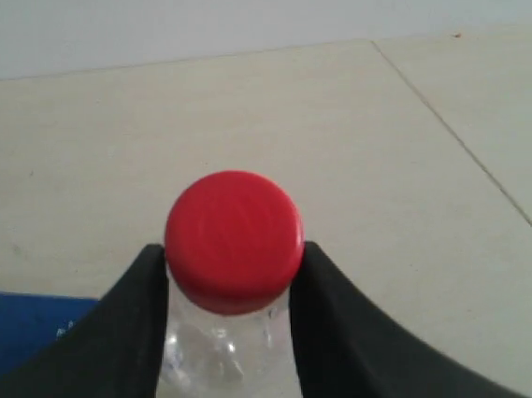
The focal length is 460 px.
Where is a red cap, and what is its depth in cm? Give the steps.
Position in the image: (234, 238)
Opposite edges: (234, 171), (234, 314)
Size in the image = 314 - 171 = 143 px
True size ≈ 3.2 cm
Depth = focal length × true size / size in the image = 460 × 3.2 / 143 = 10.3 cm
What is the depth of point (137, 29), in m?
0.491
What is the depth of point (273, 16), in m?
0.520
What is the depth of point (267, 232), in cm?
10.1
